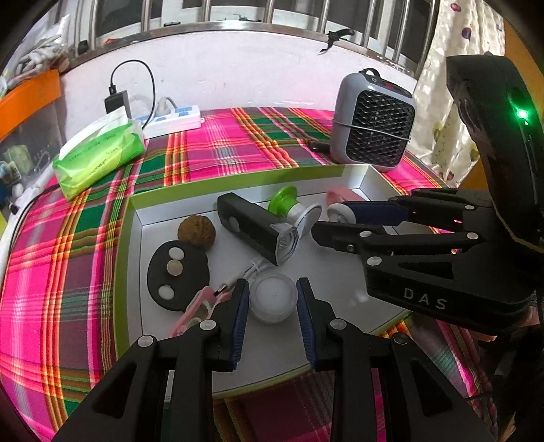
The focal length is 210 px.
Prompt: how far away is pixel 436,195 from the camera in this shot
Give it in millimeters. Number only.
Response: 120

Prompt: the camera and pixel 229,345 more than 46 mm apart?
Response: Yep

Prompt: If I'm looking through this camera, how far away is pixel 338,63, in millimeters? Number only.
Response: 392

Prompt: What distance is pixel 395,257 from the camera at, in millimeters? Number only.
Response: 81

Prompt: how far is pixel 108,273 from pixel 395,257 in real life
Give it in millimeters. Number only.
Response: 193

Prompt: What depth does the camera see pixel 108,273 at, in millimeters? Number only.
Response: 128

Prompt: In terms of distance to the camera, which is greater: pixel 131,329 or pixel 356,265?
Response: pixel 356,265

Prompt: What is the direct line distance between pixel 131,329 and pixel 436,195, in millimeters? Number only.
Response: 221

